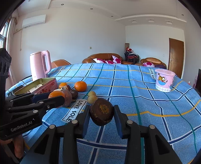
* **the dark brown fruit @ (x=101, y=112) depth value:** 0.10 metres.
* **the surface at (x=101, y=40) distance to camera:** 2.87 metres.
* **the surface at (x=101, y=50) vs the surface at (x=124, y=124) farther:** The surface at (x=101, y=50).
